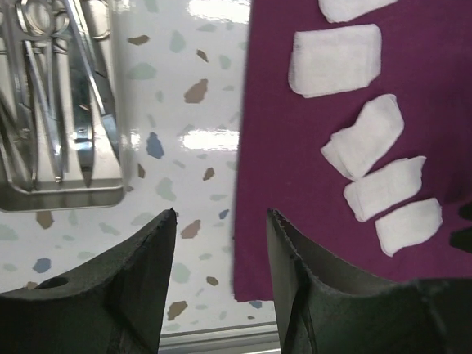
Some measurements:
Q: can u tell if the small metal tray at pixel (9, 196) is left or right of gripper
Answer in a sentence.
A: To bring the tool in line with the small metal tray at pixel (9, 196), nudge it left.
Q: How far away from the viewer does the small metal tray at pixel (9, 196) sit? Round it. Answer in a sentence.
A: In this image, the depth of the small metal tray at pixel (9, 196) is roughly 0.22 m.
